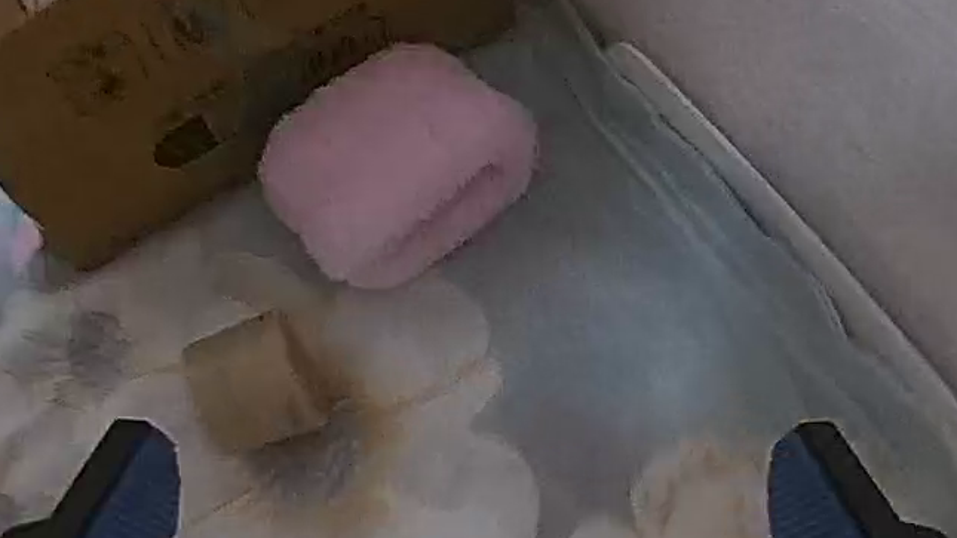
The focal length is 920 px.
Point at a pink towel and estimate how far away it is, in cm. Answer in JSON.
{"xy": [395, 163], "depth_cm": 25.3}
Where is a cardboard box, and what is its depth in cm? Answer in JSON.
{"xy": [123, 103], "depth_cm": 24.5}
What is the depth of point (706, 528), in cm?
21.2
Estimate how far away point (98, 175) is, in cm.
25.9
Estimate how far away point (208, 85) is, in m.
0.256
